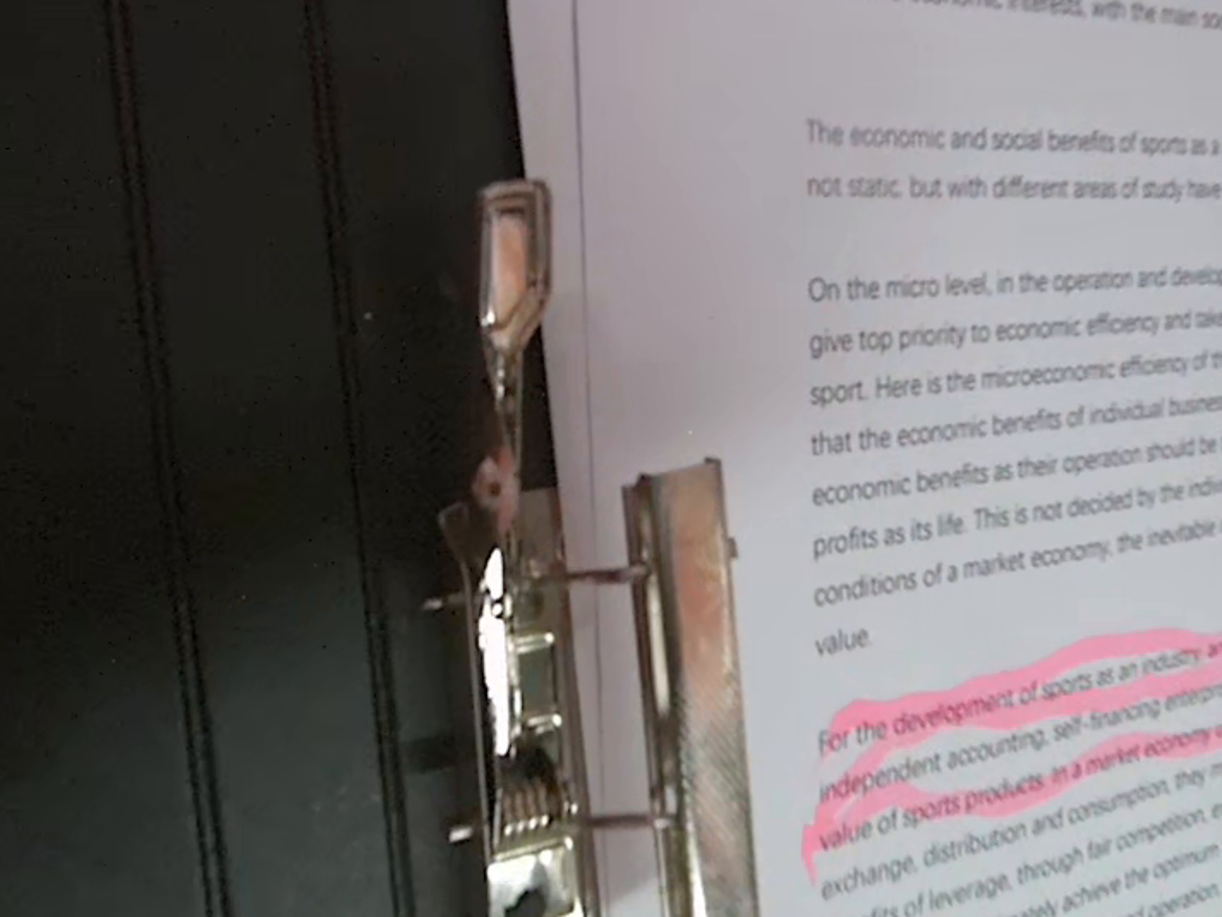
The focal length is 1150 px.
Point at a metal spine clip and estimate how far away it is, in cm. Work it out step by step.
Position in the image: (529, 837)
Endpoints: (477, 767), (746, 745)
Apparent size = sqrt((746 - 477)**2 + (767 - 745)**2) = 270 px
True size ~ 3.2 cm
Depth = focal length * true size / apparent size = 1150 * 3.2 / 270 = 13.6 cm
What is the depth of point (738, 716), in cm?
13.1
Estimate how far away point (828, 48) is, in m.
0.155
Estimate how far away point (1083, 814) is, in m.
0.182
